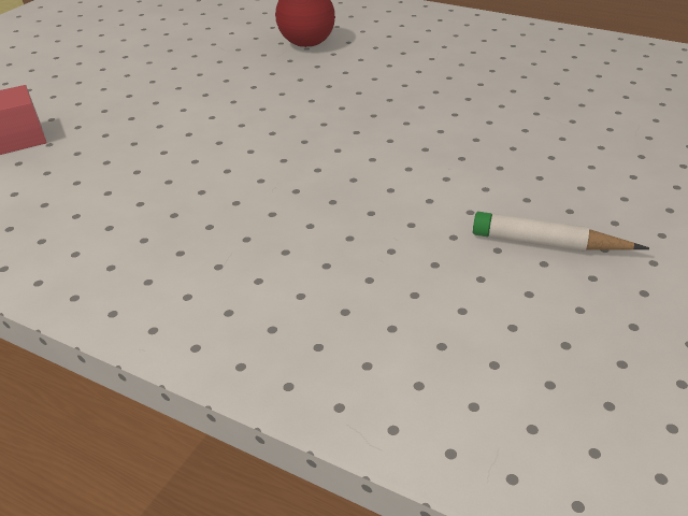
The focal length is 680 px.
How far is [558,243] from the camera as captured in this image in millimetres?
415

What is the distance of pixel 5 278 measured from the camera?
428mm

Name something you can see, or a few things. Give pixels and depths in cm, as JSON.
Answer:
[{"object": "block", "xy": [4, 120], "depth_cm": 52.6}, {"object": "marker", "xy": [548, 233], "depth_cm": 41.5}]

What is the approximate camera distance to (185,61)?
0.655 meters

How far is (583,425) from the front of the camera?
32.3 cm

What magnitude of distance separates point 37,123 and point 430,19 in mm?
396

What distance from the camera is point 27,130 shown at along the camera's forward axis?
1.763 ft

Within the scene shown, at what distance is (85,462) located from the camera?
141.8 centimetres

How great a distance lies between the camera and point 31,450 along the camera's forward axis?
1.448 meters

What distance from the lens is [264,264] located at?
1.395ft

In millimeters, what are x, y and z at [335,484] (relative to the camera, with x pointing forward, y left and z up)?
(329, 4, -109)

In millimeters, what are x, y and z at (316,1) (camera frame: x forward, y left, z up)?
(630, 25, 235)
